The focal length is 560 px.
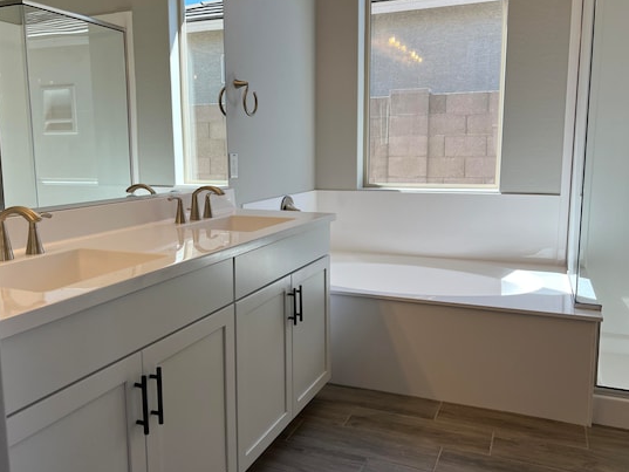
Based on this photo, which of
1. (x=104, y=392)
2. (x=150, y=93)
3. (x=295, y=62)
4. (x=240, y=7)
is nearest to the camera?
(x=104, y=392)

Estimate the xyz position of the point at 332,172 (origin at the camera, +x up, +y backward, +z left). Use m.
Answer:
(0.41, -3.57, -0.11)

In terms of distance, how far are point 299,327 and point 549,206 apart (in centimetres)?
176

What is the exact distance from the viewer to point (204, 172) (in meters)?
2.39

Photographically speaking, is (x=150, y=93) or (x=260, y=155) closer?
(x=150, y=93)

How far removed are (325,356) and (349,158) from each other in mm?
1518

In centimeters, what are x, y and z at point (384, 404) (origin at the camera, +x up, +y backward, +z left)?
(-74, -248, -31)

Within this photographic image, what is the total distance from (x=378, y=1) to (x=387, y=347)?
2.13m

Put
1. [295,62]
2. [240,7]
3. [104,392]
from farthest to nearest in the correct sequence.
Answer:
[295,62] > [240,7] > [104,392]

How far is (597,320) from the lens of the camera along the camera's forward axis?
224 centimetres

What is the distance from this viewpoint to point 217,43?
7.90 feet

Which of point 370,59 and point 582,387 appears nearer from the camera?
point 582,387

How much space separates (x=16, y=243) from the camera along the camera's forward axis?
1480 mm

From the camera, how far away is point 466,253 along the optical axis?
332cm

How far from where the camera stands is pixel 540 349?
2.32 meters

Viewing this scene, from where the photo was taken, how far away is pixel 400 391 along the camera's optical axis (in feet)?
8.45

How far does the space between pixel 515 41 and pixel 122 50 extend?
216 centimetres

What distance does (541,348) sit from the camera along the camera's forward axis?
2318 mm

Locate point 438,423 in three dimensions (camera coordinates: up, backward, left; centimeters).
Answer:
(-77, -231, -51)

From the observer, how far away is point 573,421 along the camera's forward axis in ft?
7.57

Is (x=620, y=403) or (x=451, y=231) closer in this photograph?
(x=620, y=403)

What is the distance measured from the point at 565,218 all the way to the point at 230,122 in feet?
6.22

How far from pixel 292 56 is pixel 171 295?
2181mm
